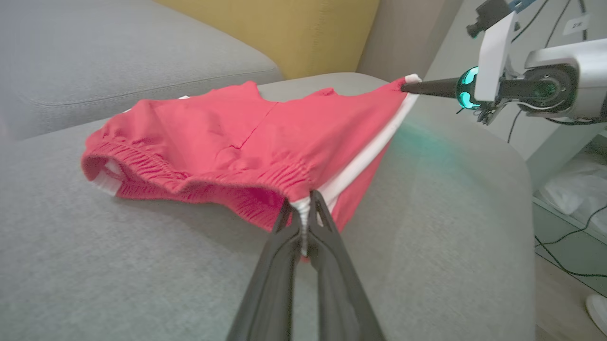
**Question:** What's the depth to the spot at pixel column 446, row 272? Tell me briefly.
**Answer:** About 7.9 inches.

**Question:** Estimate how far the spot at pixel column 446, row 272 lies from the spot at pixel column 211, row 125 in the physical scene. Tell me briefly.
**Answer:** Roughly 9.9 inches in a straight line.

**Question:** The spot at pixel column 46, row 179 — depth? Tell me briefly.
**Answer:** Close to 7.1 inches.

**Question:** Estimate the true distance between the spot at pixel column 471, row 294 and the spot at pixel column 60, row 32. Tell me briefly.
**Answer:** roughly 32.1 inches

**Question:** What's the z-distance of the spot at pixel column 211, row 125 from the camera? Answer in a sentence.
**Answer:** The camera is 8.4 inches from the spot at pixel column 211, row 125.

**Question:** how far away is the spot at pixel column 471, row 294 from the camera in this shot
Answer in a sentence.
**Answer:** I'd estimate 7.7 inches.

**Question:** For the spot at pixel column 404, row 71 and the spot at pixel column 403, row 296, whose distance to the camera is larger? Answer in a sentence.
**Answer:** The spot at pixel column 404, row 71 is the farther one.

**Question:** How far from the camera would you say the spot at pixel column 60, row 32 is? Tell me briefly.
**Answer:** Roughly 17.6 inches.

